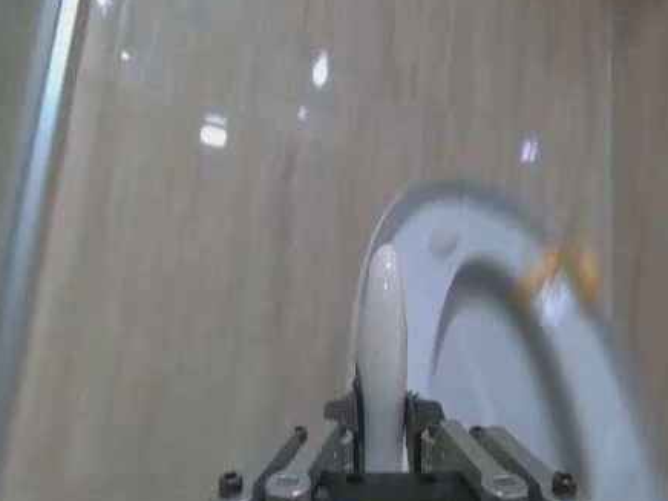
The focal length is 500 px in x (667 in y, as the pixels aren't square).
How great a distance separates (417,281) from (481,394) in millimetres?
144

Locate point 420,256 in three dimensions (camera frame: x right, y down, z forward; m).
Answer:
(0.106, 0.006, 0.602)

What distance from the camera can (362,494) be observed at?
12.9 centimetres

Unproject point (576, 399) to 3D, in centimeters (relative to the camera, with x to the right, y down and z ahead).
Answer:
(29.4, 13.5, 58.0)

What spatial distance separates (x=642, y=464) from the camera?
0.561 meters

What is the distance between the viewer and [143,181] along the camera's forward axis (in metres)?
0.709

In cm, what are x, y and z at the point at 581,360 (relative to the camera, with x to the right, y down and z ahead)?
(31.2, 10.4, 60.4)

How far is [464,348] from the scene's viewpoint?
62.5cm

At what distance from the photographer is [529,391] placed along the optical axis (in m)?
0.632

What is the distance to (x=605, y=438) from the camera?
0.564 meters

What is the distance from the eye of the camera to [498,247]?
2.098ft

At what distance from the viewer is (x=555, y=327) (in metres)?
0.616

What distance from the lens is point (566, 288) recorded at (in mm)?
646

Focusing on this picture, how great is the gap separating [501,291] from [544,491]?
1.804 ft

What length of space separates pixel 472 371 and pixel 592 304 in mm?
180
